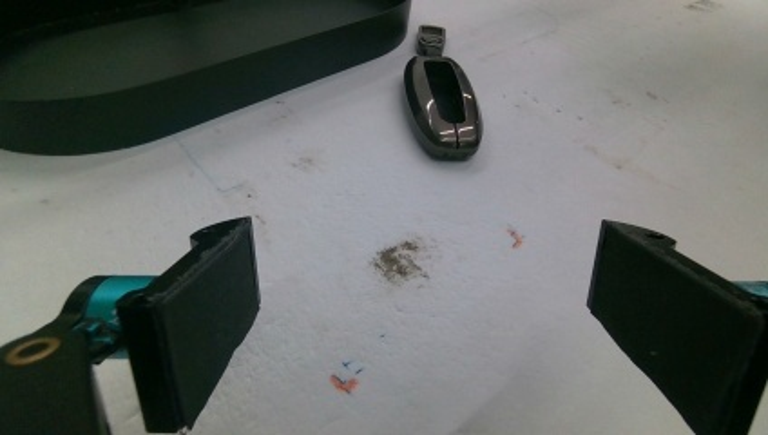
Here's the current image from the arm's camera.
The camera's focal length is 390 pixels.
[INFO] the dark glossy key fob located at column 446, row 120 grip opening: 3.9 cm
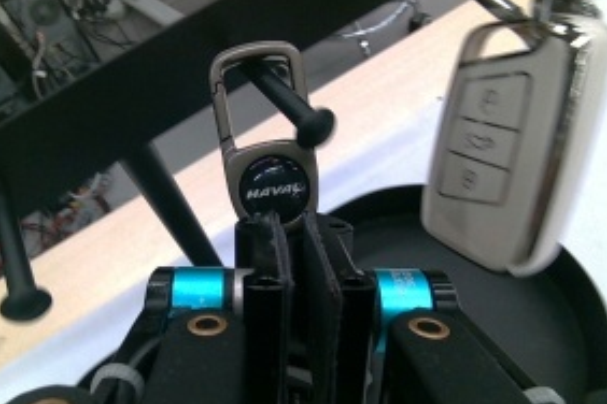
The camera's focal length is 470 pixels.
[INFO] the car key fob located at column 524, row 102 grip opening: 3.7 cm
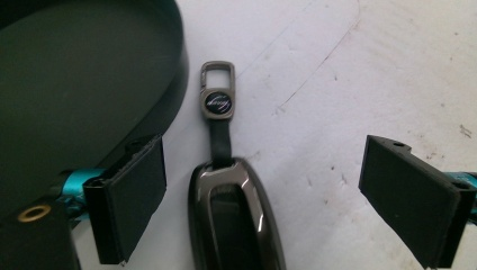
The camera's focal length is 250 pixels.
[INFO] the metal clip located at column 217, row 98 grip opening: 2.0 cm
